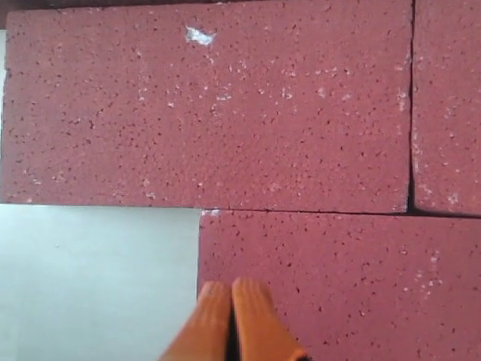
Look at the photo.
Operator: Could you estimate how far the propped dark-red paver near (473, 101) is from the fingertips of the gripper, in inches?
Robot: Approximately 7.4 in
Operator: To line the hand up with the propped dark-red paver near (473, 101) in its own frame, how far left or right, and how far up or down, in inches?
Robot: Right 4.9 in, up 1.3 in
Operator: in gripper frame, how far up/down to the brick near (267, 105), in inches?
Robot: Up 1.1 in
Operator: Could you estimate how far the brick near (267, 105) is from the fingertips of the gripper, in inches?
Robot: Approximately 6.3 in
